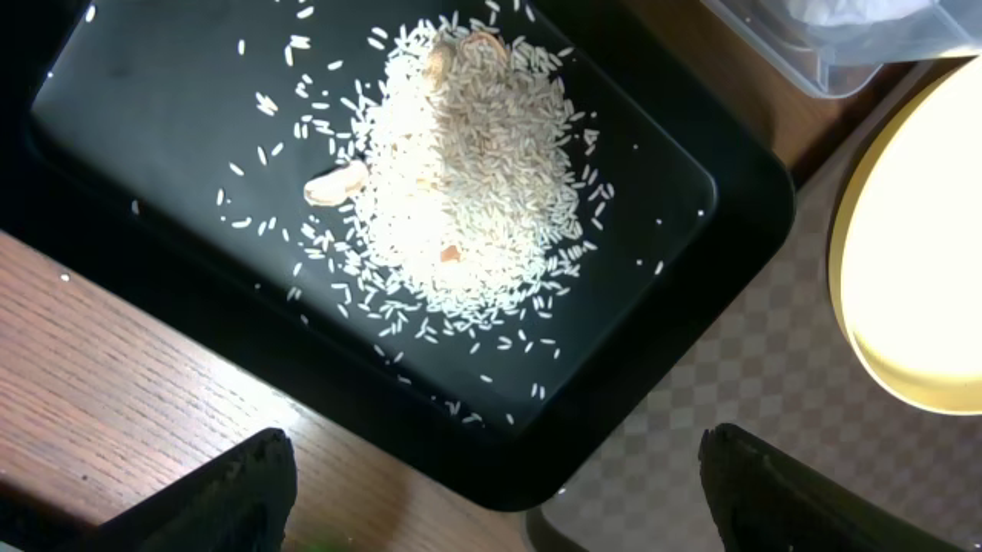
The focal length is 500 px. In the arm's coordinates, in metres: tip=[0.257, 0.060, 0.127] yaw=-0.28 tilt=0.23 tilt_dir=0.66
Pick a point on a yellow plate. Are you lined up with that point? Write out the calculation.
Yellow plate: at (906, 247)
Where the gripper would land: (453, 272)
Error right in the image ≈ 0.225 m
Error up in the image ≈ 0.007 m
Image right, in the arm's axes = (cos(yaw), sin(yaw)) = (cos(-0.28), sin(-0.28)) = (0.961, -0.276)
Image up, in the arm's axes = (-sin(yaw), cos(yaw)) = (0.276, 0.961)
Move = error right × image right + error up × image up = 0.225 × (0.961, -0.276) + 0.007 × (0.276, 0.961) = (0.218, -0.055) m
Target = tip + move = (0.257, 0.060) + (0.218, -0.055) = (0.475, 0.005) m
Length of the move = √(0.218² + (-0.055)²) = 0.225 m
Lined up (within 0.02 m)? 0.225 ≥ 0.02, so no
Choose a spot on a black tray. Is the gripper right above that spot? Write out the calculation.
Black tray: at (148, 89)
Where the gripper would land: (453, 272)
Error right in the image ≈ -0.115 m
Error up in the image ≈ 0.075 m
Image right, in the arm's axes = (cos(yaw), sin(yaw)) = (cos(-0.28), sin(-0.28)) = (0.961, -0.276)
Image up, in the arm's axes = (-sin(yaw), cos(yaw)) = (0.276, 0.961)
Move = error right × image right + error up × image up = -0.115 × (0.961, -0.276) + 0.075 × (0.276, 0.961) = (-0.090, 0.104) m
Target = tip + move = (0.257, 0.060) + (-0.090, 0.104) = (0.167, 0.164) m
Length of the move = √((-0.090)² + 0.104²) = 0.138 m
Lined up (within 0.02 m)? 0.138 ≥ 0.02, so no
